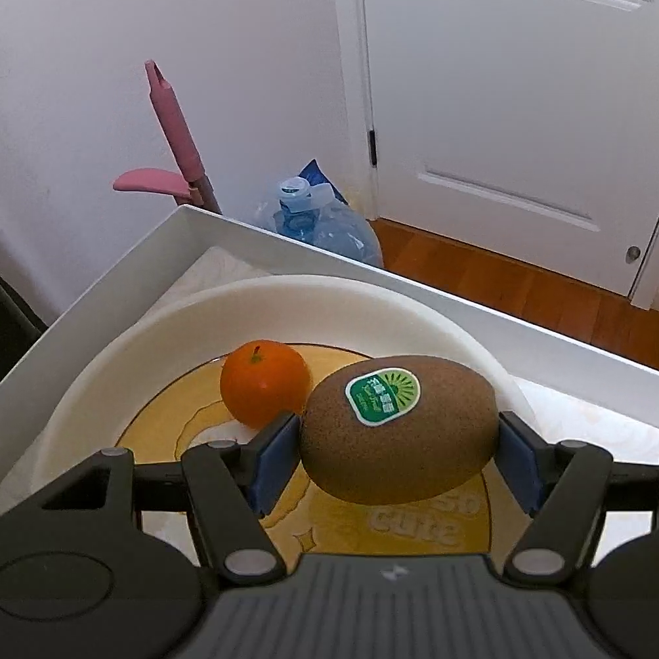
<question>If a gripper meant to grasp the rightmost of the kiwi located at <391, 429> or the big orange located at <263, 376> in the image slipped onto the other one, which did it end up grasping?</question>
<answer>the big orange</answer>
<question>Dragging both straight at the camera, does the kiwi reach it after the big orange located at <263, 376>?</question>
<answer>no</answer>
<question>Would pulling the big orange located at <263, 376> toward the kiwi mean dragging it to the left in the image?</question>
<answer>no</answer>
<question>If you set aside whichever of the kiwi and the big orange located at <263, 376> is farther from the camera, is the big orange located at <263, 376> what remains?</question>
<answer>no</answer>
